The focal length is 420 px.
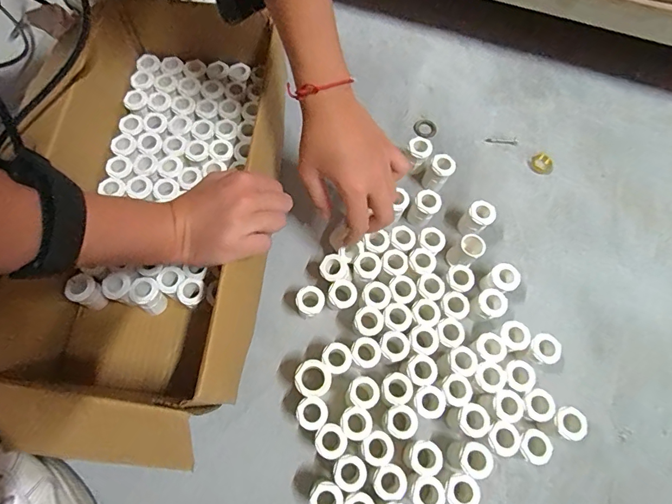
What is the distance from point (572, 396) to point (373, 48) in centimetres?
45.5

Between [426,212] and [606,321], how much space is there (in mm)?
207

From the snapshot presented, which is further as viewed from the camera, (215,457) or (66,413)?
(215,457)

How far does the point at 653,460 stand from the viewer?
0.384 m

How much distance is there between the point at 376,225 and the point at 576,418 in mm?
230

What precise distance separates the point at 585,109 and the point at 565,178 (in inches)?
3.99

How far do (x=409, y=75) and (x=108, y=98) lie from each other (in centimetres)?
38.1

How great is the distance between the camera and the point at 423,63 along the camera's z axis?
0.550 metres

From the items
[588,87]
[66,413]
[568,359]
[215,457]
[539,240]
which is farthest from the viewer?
[588,87]

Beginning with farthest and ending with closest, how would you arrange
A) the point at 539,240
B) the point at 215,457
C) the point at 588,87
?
1. the point at 588,87
2. the point at 539,240
3. the point at 215,457

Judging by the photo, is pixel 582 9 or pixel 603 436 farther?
pixel 582 9

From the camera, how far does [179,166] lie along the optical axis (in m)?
0.422

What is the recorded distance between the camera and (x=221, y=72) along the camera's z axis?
0.466 m

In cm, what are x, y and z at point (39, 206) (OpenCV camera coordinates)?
(-15.9, -2.4, 21.2)

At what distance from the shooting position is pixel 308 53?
0.294 meters

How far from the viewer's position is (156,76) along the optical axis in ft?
1.495

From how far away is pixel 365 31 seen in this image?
0.548m

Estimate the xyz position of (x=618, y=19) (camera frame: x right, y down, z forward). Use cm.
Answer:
(30.5, -25.3, 47.4)

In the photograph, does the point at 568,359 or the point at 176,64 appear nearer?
the point at 568,359

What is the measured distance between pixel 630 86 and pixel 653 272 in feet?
0.852

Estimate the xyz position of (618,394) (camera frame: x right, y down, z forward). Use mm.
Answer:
(259, 131, 402)

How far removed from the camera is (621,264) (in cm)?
45.2

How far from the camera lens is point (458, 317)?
38.9 cm
